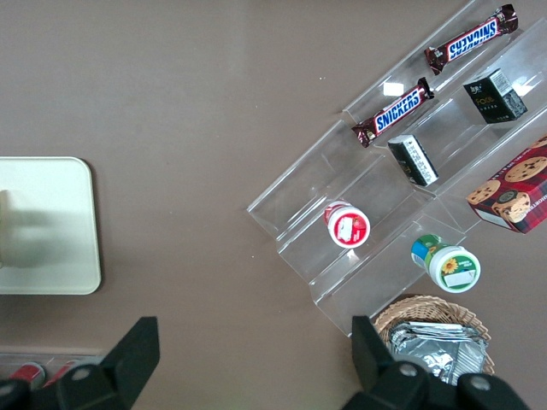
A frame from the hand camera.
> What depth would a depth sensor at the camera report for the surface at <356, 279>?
Around 20.7 inches.
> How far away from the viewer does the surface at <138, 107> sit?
It's 22.9 inches away.
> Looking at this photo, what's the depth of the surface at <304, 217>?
I'd say 23.7 inches.
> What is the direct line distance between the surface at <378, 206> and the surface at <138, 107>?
About 17.8 inches.
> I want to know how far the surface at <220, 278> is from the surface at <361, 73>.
Just about 17.2 inches.
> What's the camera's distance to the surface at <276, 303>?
About 25.0 inches.
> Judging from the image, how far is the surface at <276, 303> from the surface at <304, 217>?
Roughly 6.9 inches.
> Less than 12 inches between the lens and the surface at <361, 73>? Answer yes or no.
No.
